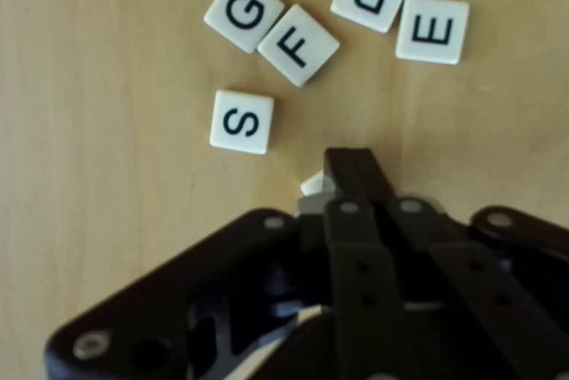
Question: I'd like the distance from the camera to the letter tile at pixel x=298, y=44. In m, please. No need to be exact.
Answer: 0.17m

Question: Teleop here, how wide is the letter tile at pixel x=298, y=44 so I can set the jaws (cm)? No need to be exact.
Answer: 2cm

